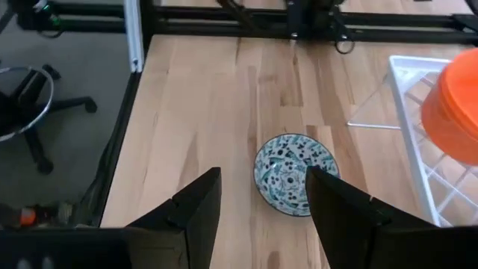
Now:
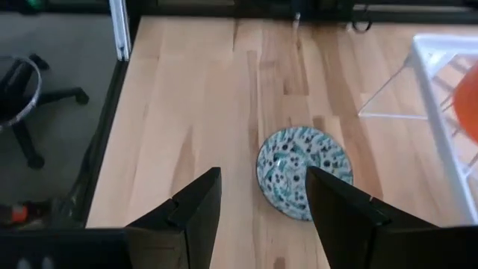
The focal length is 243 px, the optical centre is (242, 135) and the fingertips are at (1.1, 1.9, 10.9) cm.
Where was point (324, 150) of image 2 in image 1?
[315, 155]
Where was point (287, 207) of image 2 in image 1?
[281, 205]
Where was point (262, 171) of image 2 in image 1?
[259, 173]
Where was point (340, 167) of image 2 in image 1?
[328, 170]
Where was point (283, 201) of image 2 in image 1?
[277, 200]
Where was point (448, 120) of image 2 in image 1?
[417, 129]
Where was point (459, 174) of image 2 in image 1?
[422, 174]
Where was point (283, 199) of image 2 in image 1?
[278, 198]
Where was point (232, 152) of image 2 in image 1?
[232, 156]
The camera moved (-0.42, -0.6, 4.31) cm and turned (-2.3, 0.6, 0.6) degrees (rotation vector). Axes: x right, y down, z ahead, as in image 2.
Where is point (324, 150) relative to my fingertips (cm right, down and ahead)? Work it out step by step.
Match in image 1: (315, 155)
Lens distortion: small
Without the rotation = (315, 155) rotated by (2.3, -0.6, -0.6) degrees = (312, 144)
Disparity in x = 312 - 324 = -12 px
Pixels from centre = 312 - 242 = 70 px
Depth = (focal length * move right - pixels from centre * move ahead) / disparity = (243 * (-0.42) - 70 * 4.31) / (-12) = (-102.06 - 301.7) / (-12) = -403.76 / (-12) = 33.6 cm
Right of the camera = (x - centre x) * depth / focal length = (324 - 242) * 33.6 / 243 = 11.3 cm
Down from the camera = (y - centre y) * depth / focal length = (150 - 135) * 33.6 / 243 = 2.1 cm
Offset = (right, down, depth) - fingertips = (11.3, 2.1, 33.6) - (1.1, 1.9, 10.9) = (10.2, 0.2, 22.7) cm
If I closed now, would that point be between the fingertips? no
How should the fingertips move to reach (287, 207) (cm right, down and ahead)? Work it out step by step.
Match in image 1: (281, 205)
Lens distortion: small
Without the rotation = (281, 205) rotated by (2.3, -0.6, -0.6) degrees = (279, 194)
Disparity in y = 194 - 207 = -13 px
Pixels from centre = 194 - 135 = 59 px
Depth = (focal length * move down - pixels from centre * move ahead) / disparity = (243 * (-0.6) - 59 * 4.31) / (-13) = (-145.8 - 254.29) / (-13) = -400.09 / (-13) = 30.8 cm
Right of the camera = (x - centre x) * depth / focal length = (287 - 242) * 30.8 / 243 = 5.7 cm
Down from the camera = (y - centre y) * depth / focal length = (207 - 135) * 30.8 / 243 = 9.1 cm
Offset = (right, down, depth) - fingertips = (5.7, 9.1, 30.8) - (1.1, 1.9, 10.9) = (4.6, 7.2, 19.9) cm
If I closed now, would that point be between the fingertips? no
